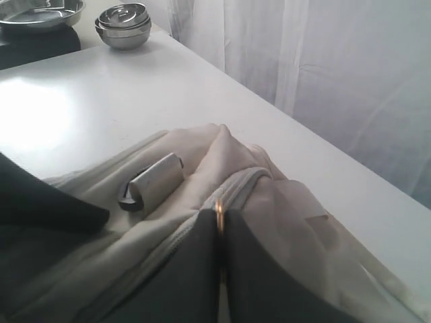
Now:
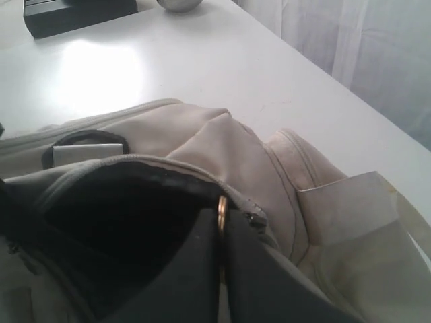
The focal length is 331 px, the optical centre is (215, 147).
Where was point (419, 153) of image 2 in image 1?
[363, 172]
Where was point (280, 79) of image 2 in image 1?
[231, 110]
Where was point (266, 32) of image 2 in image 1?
[212, 68]
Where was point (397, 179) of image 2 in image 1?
[348, 197]
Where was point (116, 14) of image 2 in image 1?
[57, 52]
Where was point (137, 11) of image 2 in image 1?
[80, 48]
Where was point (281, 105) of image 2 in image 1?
[236, 135]
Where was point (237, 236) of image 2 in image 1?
on the gripper
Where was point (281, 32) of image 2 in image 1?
[224, 68]
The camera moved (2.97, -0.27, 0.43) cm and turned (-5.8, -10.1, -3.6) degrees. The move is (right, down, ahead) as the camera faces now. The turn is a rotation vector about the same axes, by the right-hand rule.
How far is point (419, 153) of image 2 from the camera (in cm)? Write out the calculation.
Match in image 1: (363, 172)
Lens distortion: small
With the camera's turn undone = (363, 172) rotated by (5.8, 10.1, 3.6) degrees = (438, 151)
Parallax in x = 438 - 419 = 19 px
Pixels from centre = 438 - 215 = 223 px
Depth = (focal length × move right - pixels from centre × move ahead) / parallax = (331 × 2.97 - 223 × 0.43) / 19 = (983.07 - 95.89) / 19 = 887.18 / 19 = 46.7 cm
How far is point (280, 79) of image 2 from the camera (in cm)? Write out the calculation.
Match in image 1: (231, 110)
Lens distortion: small
With the camera's turn undone = (231, 110) rotated by (5.8, 10.1, 3.6) degrees = (295, 77)
Parallax in x = 295 - 280 = 15 px
Pixels from centre = 295 - 215 = 80 px
Depth = (focal length × move right - pixels from centre × move ahead) / parallax = (331 × 2.97 - 80 × 0.43) / 15 = (983.07 - 34.4) / 15 = 948.67 / 15 = 63.2 cm
